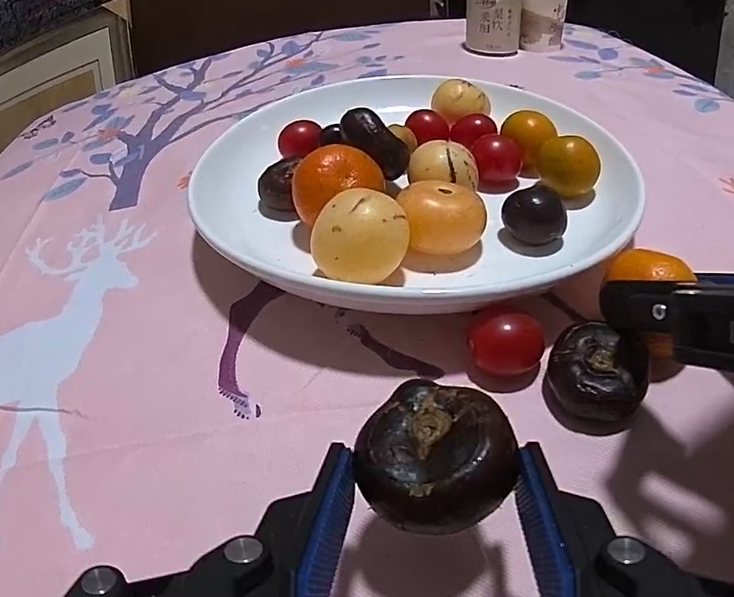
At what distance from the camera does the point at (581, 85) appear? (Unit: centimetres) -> Estimated at 44.4 cm.
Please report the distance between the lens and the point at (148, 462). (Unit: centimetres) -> Close to 17.6 cm.
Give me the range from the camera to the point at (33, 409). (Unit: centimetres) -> The depth is 19.7 cm.
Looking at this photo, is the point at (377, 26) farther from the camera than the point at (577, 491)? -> yes
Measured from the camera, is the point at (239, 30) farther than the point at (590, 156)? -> yes
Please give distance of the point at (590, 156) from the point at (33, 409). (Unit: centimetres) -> Somewhere around 32.4 cm.
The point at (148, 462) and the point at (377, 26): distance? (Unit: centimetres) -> It comes to 65.9 cm.
